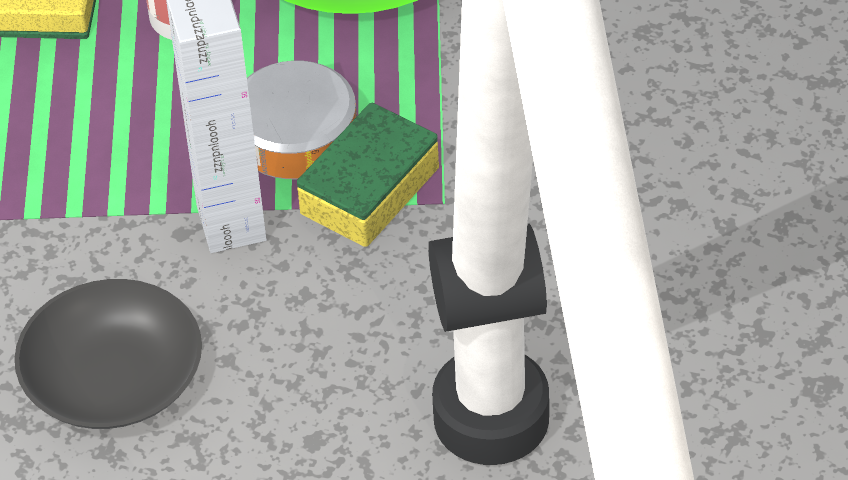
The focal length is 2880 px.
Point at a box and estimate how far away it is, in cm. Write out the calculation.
Location: (217, 121)
Endpoints: (185, 127), (251, 117)
Size in pixels = sqrt((251 - 185)**2 + (127 - 117)**2) = 67 px
Real size ~ 4.3 cm
Depth = focal length * real size / size in pixels = 2880 * 4.3 / 67 = 184.8 cm
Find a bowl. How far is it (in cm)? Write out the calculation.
Location: (108, 353)
Endpoints: (15, 354), (200, 354)
Size in pixels = 200 - 15 = 185 px
Real size ~ 11.8 cm
Depth = focal length * real size / size in pixels = 2880 * 11.8 / 185 = 183.7 cm
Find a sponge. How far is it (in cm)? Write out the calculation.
Location: (368, 174)
Endpoints: (322, 224), (413, 123)
Size in pixels = sqrt((413 - 322)**2 + (224 - 123)**2) = 136 px
Real size ~ 9.2 cm
Depth = focal length * real size / size in pixels = 2880 * 9.2 / 136 = 194.8 cm
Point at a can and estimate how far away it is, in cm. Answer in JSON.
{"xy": [297, 114], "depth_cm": 193.7}
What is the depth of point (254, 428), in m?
1.814
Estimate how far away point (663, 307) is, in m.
1.865
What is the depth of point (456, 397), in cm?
178.0
